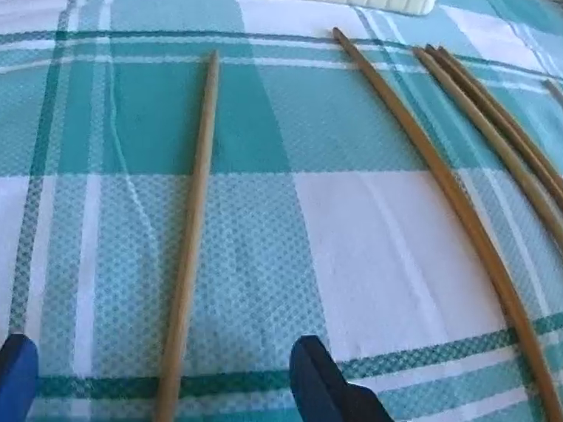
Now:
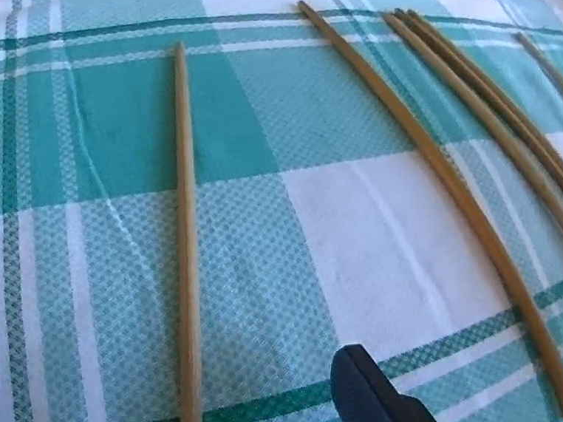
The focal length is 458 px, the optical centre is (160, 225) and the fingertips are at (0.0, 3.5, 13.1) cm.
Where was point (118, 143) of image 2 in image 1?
[145, 128]
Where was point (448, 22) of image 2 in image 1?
[478, 63]
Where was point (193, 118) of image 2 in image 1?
[217, 116]
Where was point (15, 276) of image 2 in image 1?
[31, 230]
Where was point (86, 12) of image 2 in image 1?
[133, 17]
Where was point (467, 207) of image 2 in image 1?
[472, 228]
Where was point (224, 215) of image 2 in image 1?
[233, 202]
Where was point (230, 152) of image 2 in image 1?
[247, 149]
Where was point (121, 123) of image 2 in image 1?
[151, 112]
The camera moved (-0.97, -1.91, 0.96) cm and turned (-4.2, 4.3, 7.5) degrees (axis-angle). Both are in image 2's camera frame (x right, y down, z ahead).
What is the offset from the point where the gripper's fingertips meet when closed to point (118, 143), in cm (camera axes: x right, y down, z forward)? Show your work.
In image 1: (145, 128)
Lens distortion: small
Without the rotation = (145, 128) rotated by (4.2, -4.3, -7.5) degrees = (95, 97)
Disparity in y = 97 - 143 = -46 px
Pixels from centre = 97 - 225 = -128 px
Depth = (focal length * move down - pixels from centre * move ahead) / disparity = (458 * (-1.91) - (-128) * 0.96) / (-46) = (-874.78 - (-122.88)) / (-46) = -751.9 / (-46) = 16.3 cm
Right of the camera = (x - centre x) * depth / focal length = (118 - 160) * 16.3 / 458 = -1.5 cm
Down from the camera = (y - centre y) * depth / focal length = (143 - 225) * 16.3 / 458 = -2.9 cm
From the fingertips = (right, down, depth) - fingertips = (-1.5, -2.9, 16.3) - (0.0, 3.5, 13.1) = (-1.5, -6.4, 3.2) cm
If I closed now, would that point be between the fingertips? no
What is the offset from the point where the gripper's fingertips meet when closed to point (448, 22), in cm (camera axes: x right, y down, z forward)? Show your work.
In image 1: (478, 63)
Lens distortion: too large to triangulate
Depth ~ 22.6 cm
Right of the camera ~ 18.2 cm
Down from the camera ~ -12.8 cm
From the fingertips = (right, down, depth) - fingertips = (18.2, -12.8, 22.6) - (0.0, 3.5, 13.1) = (18.2, -16.3, 9.5) cm
If I closed now, would that point be between the fingertips? no
